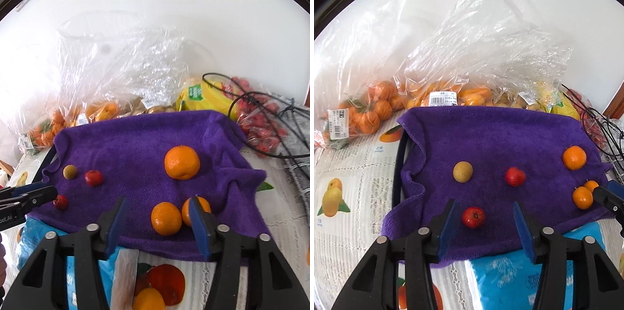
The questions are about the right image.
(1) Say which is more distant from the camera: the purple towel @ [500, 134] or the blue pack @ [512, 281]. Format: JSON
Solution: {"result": "purple towel"}
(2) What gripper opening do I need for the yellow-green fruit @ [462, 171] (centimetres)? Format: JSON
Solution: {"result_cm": 2.4}
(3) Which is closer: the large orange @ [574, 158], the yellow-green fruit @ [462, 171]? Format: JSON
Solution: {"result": "yellow-green fruit"}
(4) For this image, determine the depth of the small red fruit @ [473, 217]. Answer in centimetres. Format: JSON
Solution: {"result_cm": 14.5}
